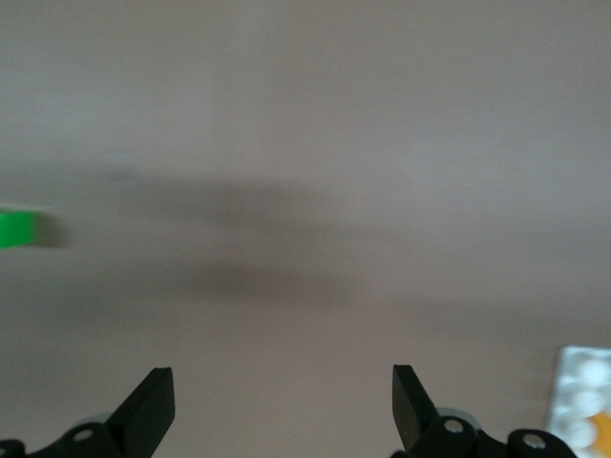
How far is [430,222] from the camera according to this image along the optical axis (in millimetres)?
341

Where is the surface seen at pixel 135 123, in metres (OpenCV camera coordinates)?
(-0.159, -0.101, 0.337)

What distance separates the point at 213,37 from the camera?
1.056ft

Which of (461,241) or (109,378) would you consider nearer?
(461,241)

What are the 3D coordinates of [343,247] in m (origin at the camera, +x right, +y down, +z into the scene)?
(0.033, 0.014, 0.348)

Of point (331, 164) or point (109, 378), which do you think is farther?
point (109, 378)

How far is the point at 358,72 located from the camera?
322mm

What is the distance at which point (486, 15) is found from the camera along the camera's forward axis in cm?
31.0

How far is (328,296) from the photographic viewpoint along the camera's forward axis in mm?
356

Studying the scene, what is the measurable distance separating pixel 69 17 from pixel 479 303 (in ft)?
1.494

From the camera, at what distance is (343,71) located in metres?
0.322

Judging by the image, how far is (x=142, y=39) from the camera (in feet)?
1.065

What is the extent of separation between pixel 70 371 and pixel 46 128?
0.802 feet

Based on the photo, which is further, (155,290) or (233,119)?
(155,290)

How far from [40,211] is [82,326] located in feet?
0.397

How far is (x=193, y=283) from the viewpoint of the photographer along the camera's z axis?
14.15 inches

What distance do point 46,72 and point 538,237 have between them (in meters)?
0.474

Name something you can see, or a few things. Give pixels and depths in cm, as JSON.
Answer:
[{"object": "green brick", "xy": [18, 229], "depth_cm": 33.7}]
